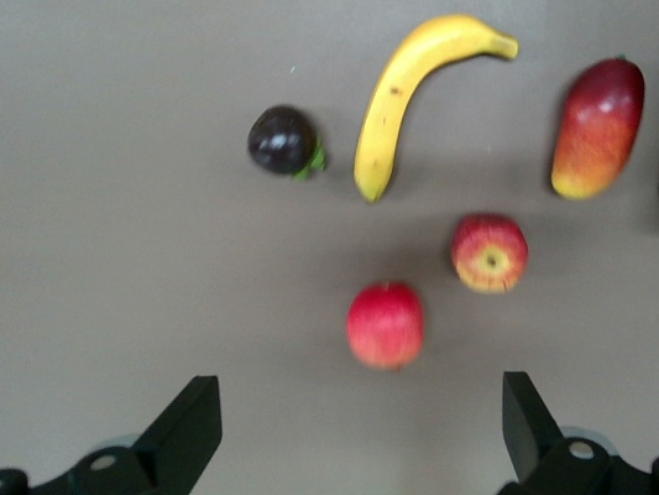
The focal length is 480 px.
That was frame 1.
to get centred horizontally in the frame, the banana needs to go left.
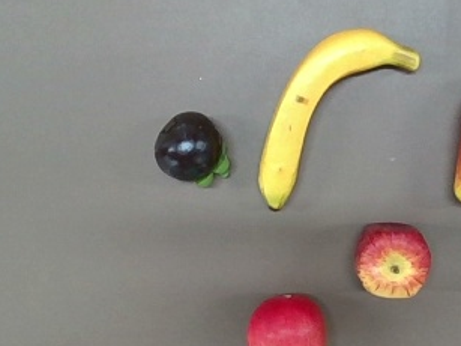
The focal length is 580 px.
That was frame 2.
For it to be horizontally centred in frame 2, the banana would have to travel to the left.
